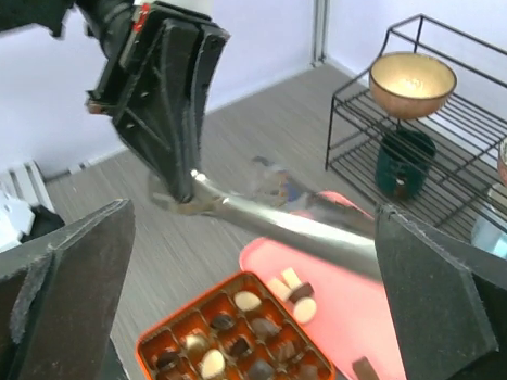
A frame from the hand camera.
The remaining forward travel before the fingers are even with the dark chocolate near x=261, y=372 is 5.3 cm.
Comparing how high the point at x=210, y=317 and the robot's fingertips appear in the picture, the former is lower.
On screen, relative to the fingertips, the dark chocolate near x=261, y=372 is lower.
